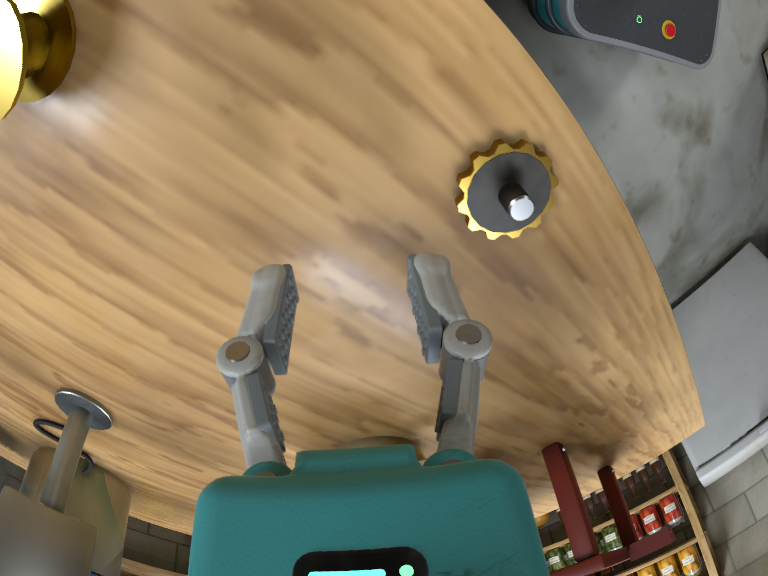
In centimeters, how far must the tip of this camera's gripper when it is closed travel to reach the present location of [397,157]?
6.4

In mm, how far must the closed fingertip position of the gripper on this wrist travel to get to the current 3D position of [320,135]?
67

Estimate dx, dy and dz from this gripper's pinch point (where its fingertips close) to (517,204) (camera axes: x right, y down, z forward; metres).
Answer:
(0.063, -0.036, 0.025)

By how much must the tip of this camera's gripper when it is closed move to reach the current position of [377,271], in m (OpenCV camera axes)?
(0.007, -0.010, 0.066)

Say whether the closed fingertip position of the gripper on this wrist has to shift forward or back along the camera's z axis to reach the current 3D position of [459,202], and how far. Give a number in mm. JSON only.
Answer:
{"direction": "forward", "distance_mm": 39}

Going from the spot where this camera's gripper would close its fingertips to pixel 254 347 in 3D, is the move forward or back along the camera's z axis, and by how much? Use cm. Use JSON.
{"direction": "back", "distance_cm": 2.7}

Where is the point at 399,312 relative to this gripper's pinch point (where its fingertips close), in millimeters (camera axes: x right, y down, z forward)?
(18, 11, 86)

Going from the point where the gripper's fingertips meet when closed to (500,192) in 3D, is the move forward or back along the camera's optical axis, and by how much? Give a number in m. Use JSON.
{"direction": "forward", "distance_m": 0.034}

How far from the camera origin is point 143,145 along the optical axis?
0.430 ft

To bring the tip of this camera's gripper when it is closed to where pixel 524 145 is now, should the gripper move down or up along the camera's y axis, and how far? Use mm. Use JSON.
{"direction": "up", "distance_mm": 61}

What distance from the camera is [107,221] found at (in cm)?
15.0

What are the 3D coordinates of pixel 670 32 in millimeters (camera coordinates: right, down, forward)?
(654, -584, 562)

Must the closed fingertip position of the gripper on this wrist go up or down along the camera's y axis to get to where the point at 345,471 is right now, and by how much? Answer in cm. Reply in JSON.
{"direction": "down", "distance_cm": 2.8}

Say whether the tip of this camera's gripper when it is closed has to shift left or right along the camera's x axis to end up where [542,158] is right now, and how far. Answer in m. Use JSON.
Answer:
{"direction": "right", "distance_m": 0.077}

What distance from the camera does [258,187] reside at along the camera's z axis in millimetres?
151

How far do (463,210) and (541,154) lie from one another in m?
0.043

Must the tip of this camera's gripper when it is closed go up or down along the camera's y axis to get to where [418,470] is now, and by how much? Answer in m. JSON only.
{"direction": "down", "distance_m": 0.028}

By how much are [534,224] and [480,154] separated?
0.045m

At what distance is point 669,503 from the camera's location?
4.229ft

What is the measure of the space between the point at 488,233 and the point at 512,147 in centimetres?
4.2
